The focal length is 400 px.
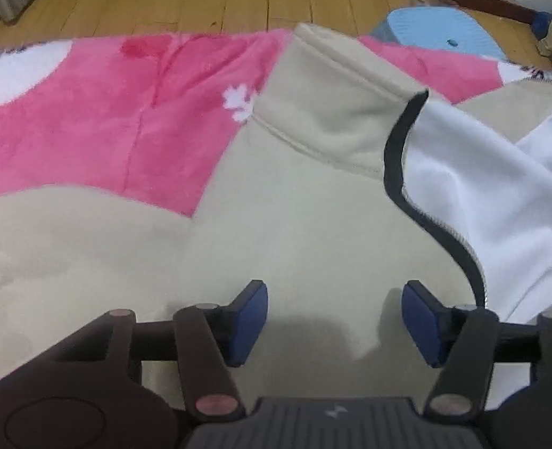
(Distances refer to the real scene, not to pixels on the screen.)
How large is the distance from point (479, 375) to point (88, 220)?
0.206 m

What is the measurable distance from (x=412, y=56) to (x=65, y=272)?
0.317m

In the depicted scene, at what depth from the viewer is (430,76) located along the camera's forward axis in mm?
300

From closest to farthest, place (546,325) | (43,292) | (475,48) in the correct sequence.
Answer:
(546,325) < (43,292) < (475,48)

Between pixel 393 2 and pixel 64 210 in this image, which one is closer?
pixel 64 210

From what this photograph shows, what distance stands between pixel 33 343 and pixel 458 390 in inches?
8.76

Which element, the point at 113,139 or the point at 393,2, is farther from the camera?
the point at 393,2

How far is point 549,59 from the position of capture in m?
1.059

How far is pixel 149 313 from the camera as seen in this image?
0.667ft

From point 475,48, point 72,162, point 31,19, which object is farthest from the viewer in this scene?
point 31,19

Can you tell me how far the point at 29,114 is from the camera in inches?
10.08

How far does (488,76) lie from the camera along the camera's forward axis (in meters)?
0.311

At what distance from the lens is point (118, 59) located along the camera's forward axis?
0.924 feet

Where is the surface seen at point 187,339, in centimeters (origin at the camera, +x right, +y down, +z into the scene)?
(-2.1, 2.7, 8.9)

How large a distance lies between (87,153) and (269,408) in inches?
9.25

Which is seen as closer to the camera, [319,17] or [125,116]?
[125,116]

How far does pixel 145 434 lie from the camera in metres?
0.057

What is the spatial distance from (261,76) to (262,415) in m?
0.261

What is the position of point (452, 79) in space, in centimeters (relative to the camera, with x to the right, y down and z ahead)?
(15.1, -12.6, 30.2)

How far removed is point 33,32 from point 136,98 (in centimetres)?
109.3

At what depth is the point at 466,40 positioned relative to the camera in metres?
0.697

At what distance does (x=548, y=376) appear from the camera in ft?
0.193

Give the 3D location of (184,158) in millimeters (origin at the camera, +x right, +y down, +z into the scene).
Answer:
(-59, -41, 247)
